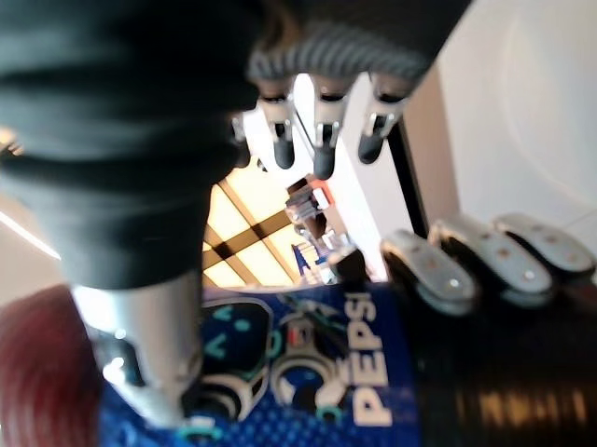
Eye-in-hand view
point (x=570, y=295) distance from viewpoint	0.094 m.
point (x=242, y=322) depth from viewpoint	0.100 m.
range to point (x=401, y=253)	0.105 m.
